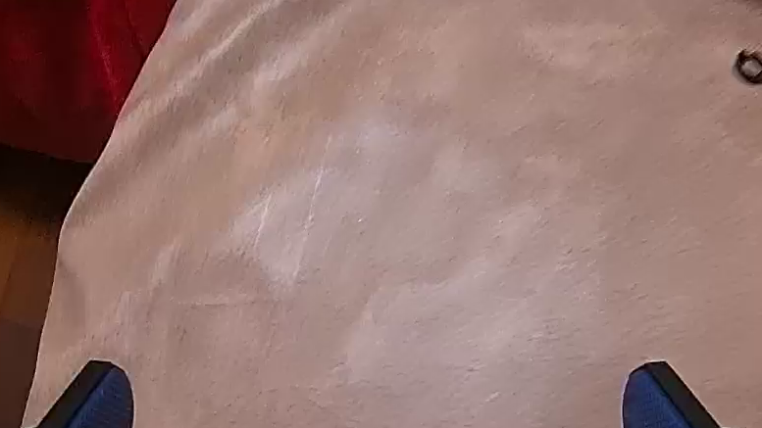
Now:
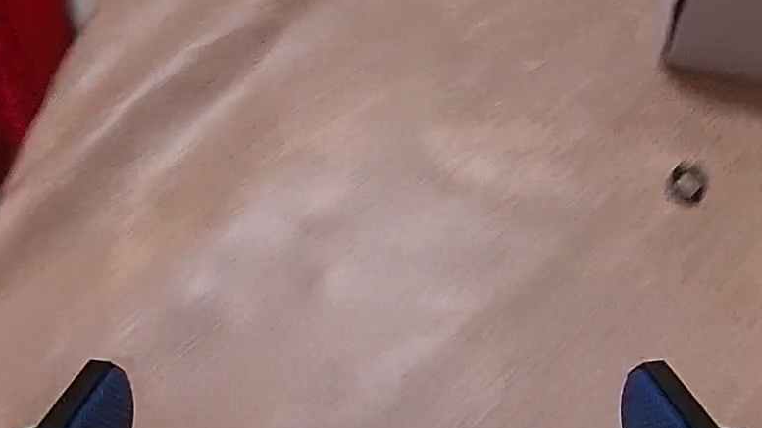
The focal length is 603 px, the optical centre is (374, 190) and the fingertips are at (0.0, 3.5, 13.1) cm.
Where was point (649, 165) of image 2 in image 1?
[716, 54]
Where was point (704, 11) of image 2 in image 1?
out of view
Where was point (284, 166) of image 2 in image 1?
[396, 66]
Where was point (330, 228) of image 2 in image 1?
[443, 112]
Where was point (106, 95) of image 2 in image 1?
[221, 20]
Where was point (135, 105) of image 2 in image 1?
[253, 22]
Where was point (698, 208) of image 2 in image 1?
out of view
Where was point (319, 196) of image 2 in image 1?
[431, 87]
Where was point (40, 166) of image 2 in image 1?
[156, 86]
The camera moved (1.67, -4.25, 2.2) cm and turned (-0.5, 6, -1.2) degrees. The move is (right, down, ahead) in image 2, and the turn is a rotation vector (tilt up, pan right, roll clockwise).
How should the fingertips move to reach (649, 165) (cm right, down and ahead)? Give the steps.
Same point in image 1: (716, 54)
Lens distortion: too large to triangulate
Estimated depth ≈ 18.8 cm
Right of the camera ≈ 9.2 cm
Down from the camera ≈ -0.8 cm
From the fingertips = (right, down, depth) - fingertips = (9.2, -0.8, 18.8) - (0.0, 3.5, 13.1) = (9.2, -4.3, 5.7) cm
Would closing now pinch that exact spot? no
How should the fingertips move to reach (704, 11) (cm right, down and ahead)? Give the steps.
Same point in image 1: out of view, so can't triangulate
Estimated depth ≈ 17.0 cm
Right of the camera ≈ 10.8 cm
Down from the camera ≈ -5.9 cm
From the fingertips = (right, down, depth) - fingertips = (10.8, -5.9, 17.0) - (0.0, 3.5, 13.1) = (10.8, -9.4, 3.9) cm
Would closing now pinch that exact spot? no
